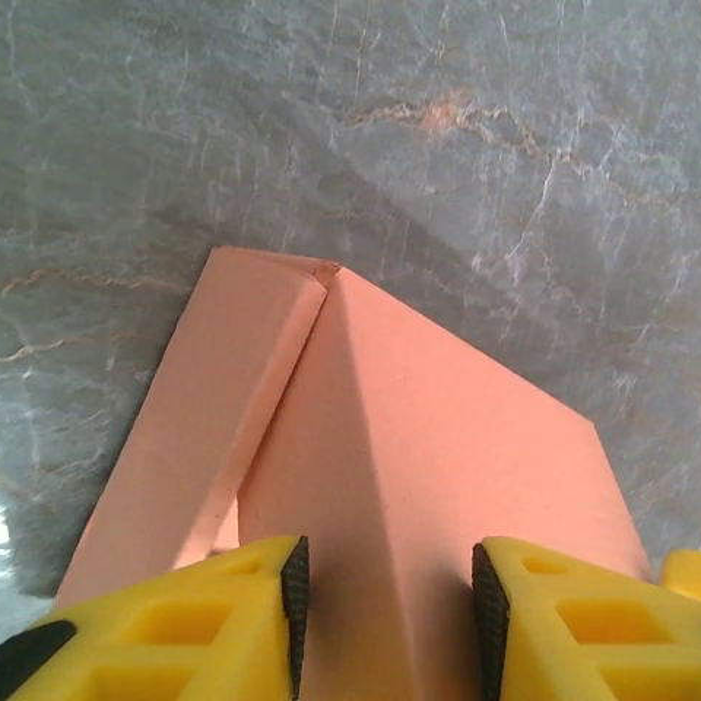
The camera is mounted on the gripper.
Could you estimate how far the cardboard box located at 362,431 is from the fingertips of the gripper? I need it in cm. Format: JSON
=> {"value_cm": 2.2}
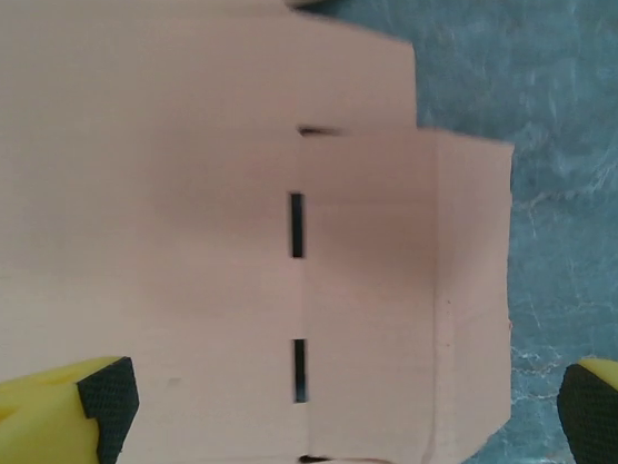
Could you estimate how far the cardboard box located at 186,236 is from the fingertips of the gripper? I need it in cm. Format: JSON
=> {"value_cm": 8.0}
